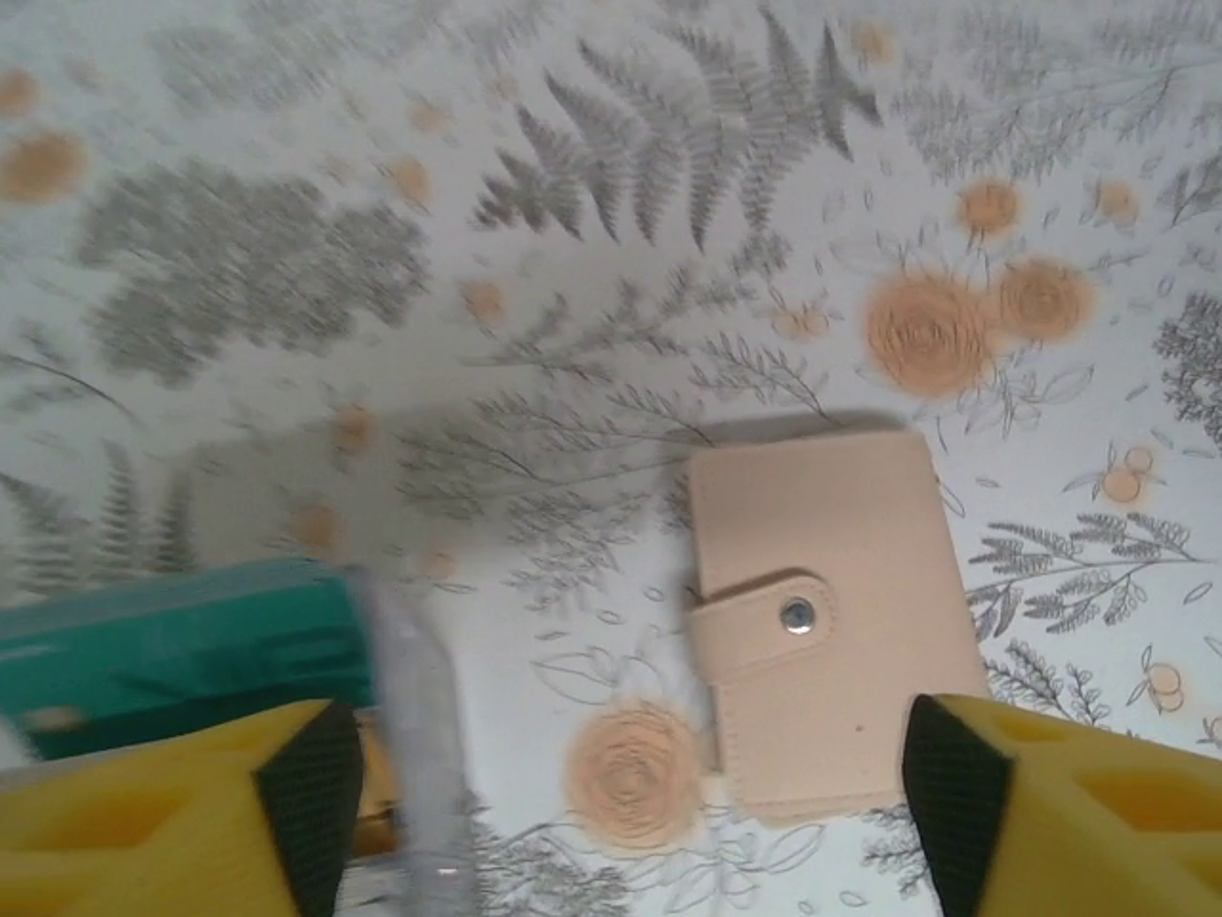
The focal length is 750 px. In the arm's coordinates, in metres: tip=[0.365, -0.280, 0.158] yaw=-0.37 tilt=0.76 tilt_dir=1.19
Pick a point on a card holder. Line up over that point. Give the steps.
Card holder: at (833, 616)
Spot straight below the gripper: (626, 710)
Error right in the image: about 0.060 m
Error up in the image: about 0.025 m
Image right, in the arm's axes = (cos(yaw), sin(yaw)) = (cos(-0.37), sin(-0.37)) = (0.932, -0.362)
Image up, in the arm's axes = (-sin(yaw), cos(yaw)) = (0.362, 0.932)
Move = error right * image right + error up * image up = 0.060 * (0.932, -0.362) + 0.025 * (0.362, 0.932) = (0.065, 0.002) m
Target = tip + move = (0.365, -0.280) + (0.065, 0.002) = (0.430, -0.278) m
Distance to move = sqrt(0.065^2 + 0.002^2) = 0.065 m
Lined up to begin with (within 0.02 m)? 0.065 >= 0.02, so no
